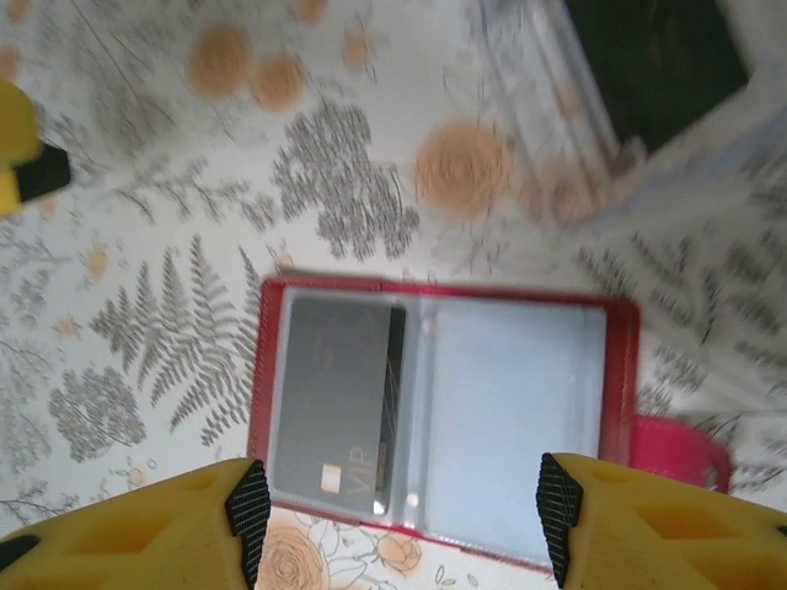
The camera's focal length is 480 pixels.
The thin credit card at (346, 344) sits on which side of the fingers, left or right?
left
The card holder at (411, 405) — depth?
about 19 cm
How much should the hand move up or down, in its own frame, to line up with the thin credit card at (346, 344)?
3 cm down
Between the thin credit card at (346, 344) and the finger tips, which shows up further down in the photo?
the finger tips
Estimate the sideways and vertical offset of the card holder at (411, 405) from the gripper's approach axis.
1 cm right, then 5 cm down
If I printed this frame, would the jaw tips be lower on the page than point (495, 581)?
no
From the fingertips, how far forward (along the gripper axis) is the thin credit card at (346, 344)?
about 11 cm
